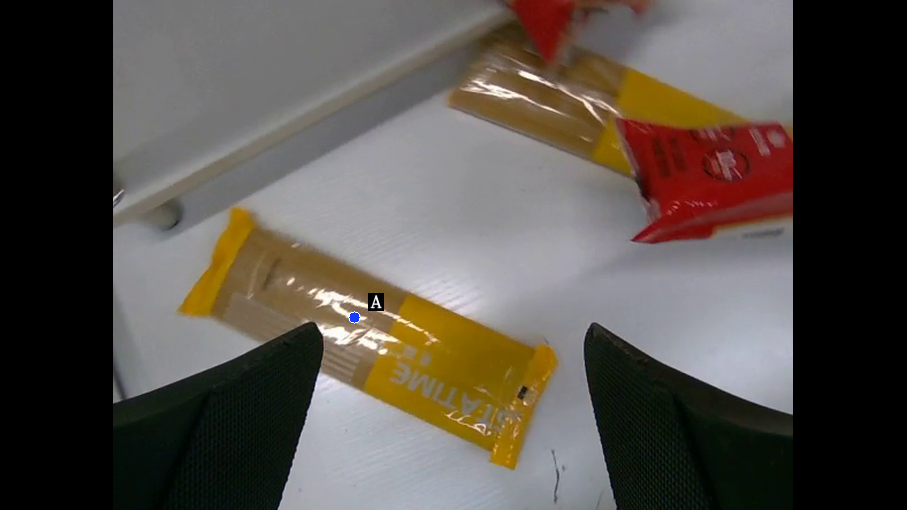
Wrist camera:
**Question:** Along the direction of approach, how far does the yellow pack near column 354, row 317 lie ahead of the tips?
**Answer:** 110 millimetres.

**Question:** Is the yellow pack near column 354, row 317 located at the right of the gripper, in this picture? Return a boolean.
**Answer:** False

